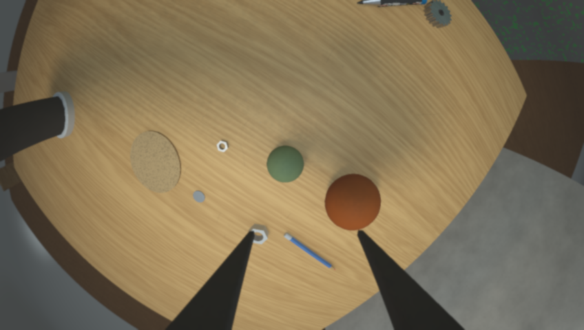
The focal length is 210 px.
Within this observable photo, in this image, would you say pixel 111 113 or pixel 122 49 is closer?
pixel 122 49

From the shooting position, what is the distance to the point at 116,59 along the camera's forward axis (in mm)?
212

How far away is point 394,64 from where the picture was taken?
0.223 meters

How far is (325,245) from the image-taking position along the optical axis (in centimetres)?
30.9

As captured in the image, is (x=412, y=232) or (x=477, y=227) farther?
(x=477, y=227)

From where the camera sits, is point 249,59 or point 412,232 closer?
point 249,59

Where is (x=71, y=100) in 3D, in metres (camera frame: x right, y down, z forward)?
(-0.403, -0.119, 0.223)

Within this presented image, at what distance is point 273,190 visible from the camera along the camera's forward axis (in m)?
0.278

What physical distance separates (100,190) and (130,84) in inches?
8.44

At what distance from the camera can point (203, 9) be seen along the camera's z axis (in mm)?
200

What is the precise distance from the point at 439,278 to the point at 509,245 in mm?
239

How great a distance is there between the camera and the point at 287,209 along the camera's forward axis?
288 millimetres

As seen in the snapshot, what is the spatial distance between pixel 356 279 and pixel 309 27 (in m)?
0.405

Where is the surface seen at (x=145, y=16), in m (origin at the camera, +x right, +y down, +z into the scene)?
(-0.205, -0.208, 0.195)

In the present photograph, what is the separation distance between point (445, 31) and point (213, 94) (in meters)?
0.329

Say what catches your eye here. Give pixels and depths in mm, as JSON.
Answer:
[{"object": "coaster", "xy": [155, 161], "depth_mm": 261}, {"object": "ball", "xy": [352, 201], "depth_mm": 213}, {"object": "pencil", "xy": [308, 250], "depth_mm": 304}, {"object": "coin", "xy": [199, 196], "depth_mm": 280}, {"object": "marker", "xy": [392, 3], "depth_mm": 184}, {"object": "nut", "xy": [220, 148], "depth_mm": 255}]

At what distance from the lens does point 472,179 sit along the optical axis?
0.904 feet

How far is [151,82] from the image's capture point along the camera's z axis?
228mm
